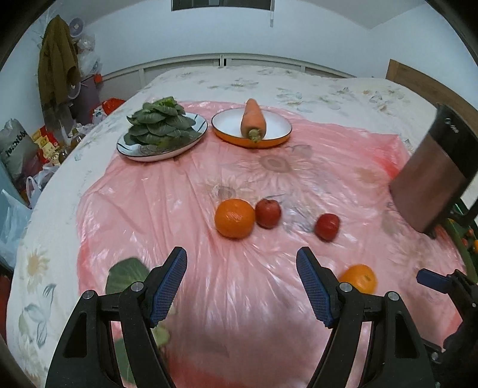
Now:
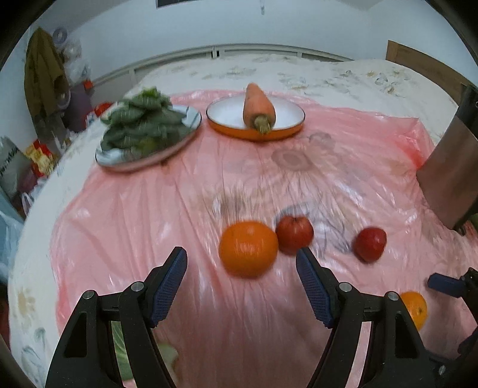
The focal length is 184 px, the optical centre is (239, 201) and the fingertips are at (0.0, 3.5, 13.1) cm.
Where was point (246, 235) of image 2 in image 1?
[234, 207]
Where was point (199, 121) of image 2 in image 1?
[205, 128]
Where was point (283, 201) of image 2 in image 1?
[264, 192]
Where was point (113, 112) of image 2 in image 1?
[136, 113]
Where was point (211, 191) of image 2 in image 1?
[212, 181]
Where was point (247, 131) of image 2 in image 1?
[242, 140]
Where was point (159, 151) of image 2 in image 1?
[172, 148]
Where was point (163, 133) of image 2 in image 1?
[177, 135]
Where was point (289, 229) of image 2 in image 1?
[263, 207]
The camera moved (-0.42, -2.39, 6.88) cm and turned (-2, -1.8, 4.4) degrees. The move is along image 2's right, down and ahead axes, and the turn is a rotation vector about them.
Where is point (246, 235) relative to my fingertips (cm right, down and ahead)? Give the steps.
Match in image 1: (234, 207)
Lens distortion: small
With the camera's turn undone = (234, 207) rotated by (2, 1.8, -4.4) degrees = (240, 201)
Parallax in y = 201 - 235 = -34 px
Pixels from centre = 201 - 201 = 0 px
Depth = (focal length * move down - pixels from centre * move ahead) / parallax = (184 * (-2.39) - 0 * 6.88) / (-34) = (-439.76 - 0) / (-34) = -439.76 / (-34) = 12.9 cm
Right of the camera = (x - centre x) * depth / focal length = (246 - 239) * 12.9 / 184 = 0.5 cm
Down from the camera = (y - centre y) * depth / focal length = (235 - 201) * 12.9 / 184 = 2.4 cm
From the fingertips = (right, down, depth) - fingertips = (0.5, 2.4, 12.9) - (0.0, 3.5, 13.1) = (0.5, -1.1, -0.2) cm
Would closing now pinch that exact spot? maybe
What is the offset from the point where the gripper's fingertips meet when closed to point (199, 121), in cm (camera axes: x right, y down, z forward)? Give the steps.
Match in image 1: (205, 128)
Lens distortion: small
With the camera's turn undone = (205, 128) rotated by (2, 1.8, -4.4) degrees = (205, 124)
Parallax in x = 205 - 199 = 6 px, too small to triangulate
Depth by eye: about 25.4 cm
Right of the camera: about -6.1 cm
Down from the camera: about -12.1 cm
From the fingertips = (right, down, depth) - fingertips = (-6.1, -12.1, 25.4) - (0.0, 3.5, 13.1) = (-6.1, -15.6, 12.3) cm
Would closing now pinch that exact spot? no
